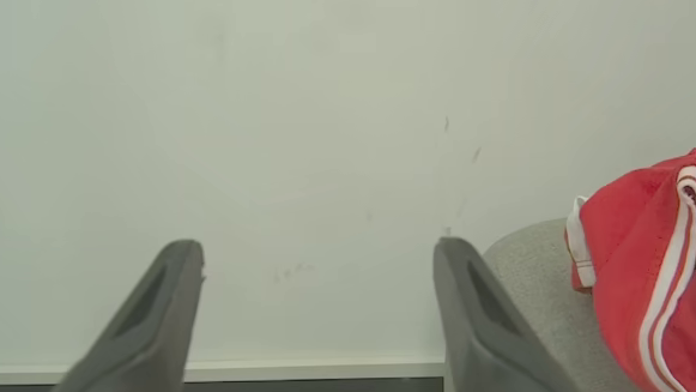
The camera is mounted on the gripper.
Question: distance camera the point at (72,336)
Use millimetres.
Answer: 753 mm

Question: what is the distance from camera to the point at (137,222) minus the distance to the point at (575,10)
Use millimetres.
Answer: 111 mm

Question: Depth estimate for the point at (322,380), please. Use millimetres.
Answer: 747 mm

